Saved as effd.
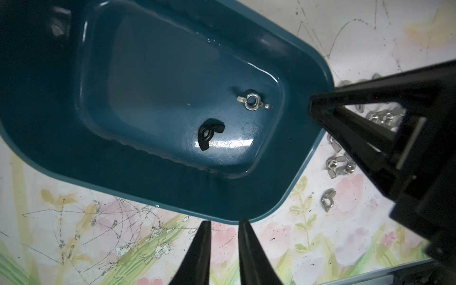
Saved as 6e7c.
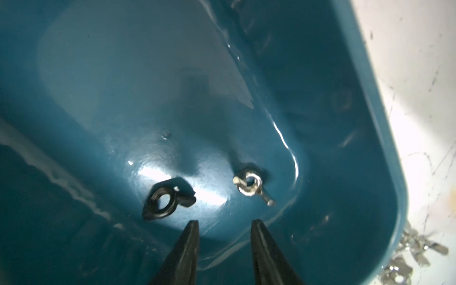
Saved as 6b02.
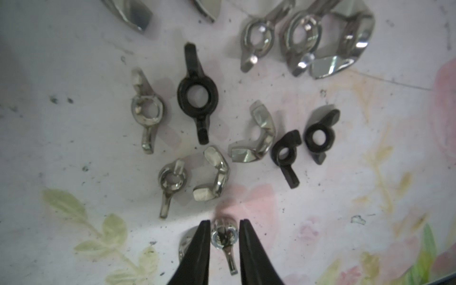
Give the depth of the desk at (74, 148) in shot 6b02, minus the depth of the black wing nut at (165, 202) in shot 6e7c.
-0.038m
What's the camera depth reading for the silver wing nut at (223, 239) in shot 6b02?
about 0.109m
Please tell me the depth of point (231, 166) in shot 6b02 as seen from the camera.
about 0.101m
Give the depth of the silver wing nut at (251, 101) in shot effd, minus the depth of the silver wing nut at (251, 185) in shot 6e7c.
0.070m
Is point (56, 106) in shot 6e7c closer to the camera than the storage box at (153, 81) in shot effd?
yep
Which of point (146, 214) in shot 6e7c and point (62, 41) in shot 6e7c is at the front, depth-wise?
point (62, 41) in shot 6e7c
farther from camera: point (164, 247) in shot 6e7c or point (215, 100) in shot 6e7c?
point (164, 247) in shot 6e7c
